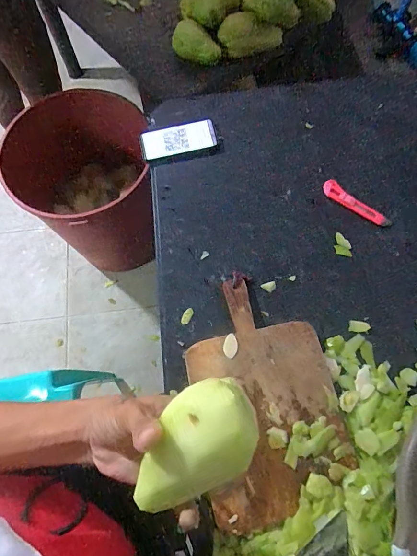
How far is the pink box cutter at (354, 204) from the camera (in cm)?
71.7
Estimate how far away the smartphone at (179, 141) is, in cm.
76.1
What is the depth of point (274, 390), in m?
0.586
